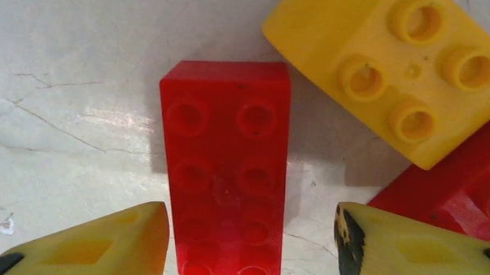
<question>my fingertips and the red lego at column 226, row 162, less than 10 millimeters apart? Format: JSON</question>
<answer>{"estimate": false}</answer>
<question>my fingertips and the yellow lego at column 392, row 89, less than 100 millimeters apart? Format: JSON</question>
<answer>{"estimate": true}</answer>
